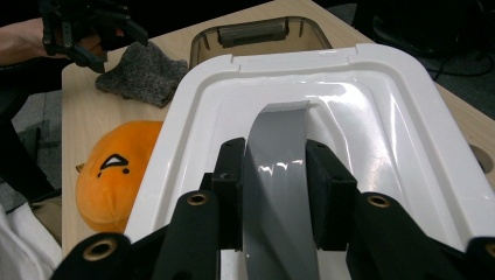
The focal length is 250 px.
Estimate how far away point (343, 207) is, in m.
0.070
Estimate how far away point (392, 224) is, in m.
0.058
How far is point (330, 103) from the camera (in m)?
0.170
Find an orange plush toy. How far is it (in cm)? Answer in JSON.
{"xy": [112, 172], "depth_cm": 23.8}
